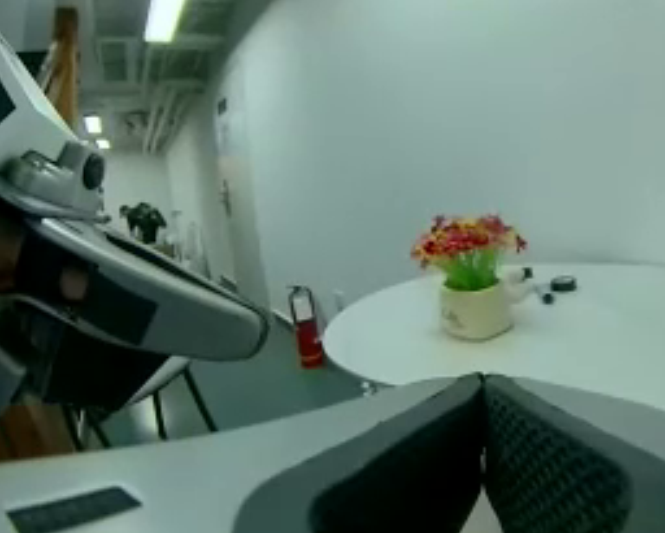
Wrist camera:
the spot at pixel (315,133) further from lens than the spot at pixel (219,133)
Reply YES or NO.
NO
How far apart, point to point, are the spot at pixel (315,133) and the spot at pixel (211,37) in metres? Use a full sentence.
The estimated distance from the spot at pixel (211,37) to the spot at pixel (315,133) is 2.18 metres.
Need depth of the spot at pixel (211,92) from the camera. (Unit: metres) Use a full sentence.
The spot at pixel (211,92) is at a depth of 3.99 metres.
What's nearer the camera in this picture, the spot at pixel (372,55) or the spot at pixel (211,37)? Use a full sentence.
Checking the spot at pixel (372,55) against the spot at pixel (211,37), the one with less depth is the spot at pixel (372,55).
